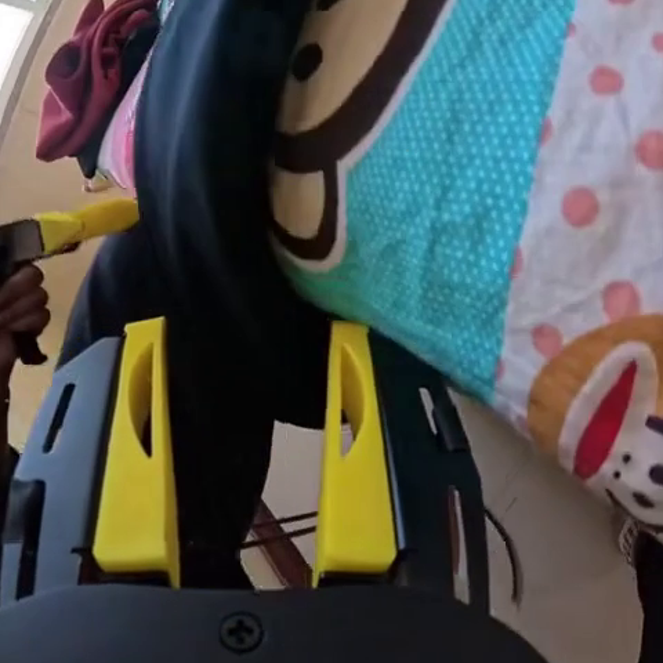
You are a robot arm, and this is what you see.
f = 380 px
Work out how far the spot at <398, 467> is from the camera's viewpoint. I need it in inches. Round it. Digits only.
3
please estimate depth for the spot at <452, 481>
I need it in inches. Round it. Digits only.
3
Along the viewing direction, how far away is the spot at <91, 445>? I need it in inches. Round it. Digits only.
3
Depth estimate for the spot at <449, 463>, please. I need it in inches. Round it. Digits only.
3
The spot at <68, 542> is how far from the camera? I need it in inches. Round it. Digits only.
2
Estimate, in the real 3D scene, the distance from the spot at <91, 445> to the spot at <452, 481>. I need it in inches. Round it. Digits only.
3
